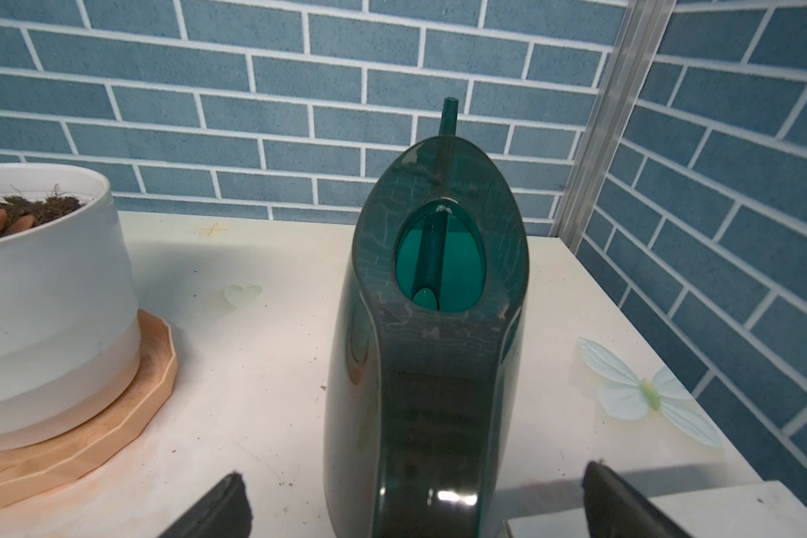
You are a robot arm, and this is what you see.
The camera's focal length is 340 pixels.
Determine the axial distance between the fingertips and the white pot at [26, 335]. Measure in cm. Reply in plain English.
The axial distance from the jaws to the white pot at [26, 335] is 7.1 centimetres.
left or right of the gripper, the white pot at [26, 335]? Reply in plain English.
Aligning the TCP with the white pot at [26, 335] requires a shift to the left.
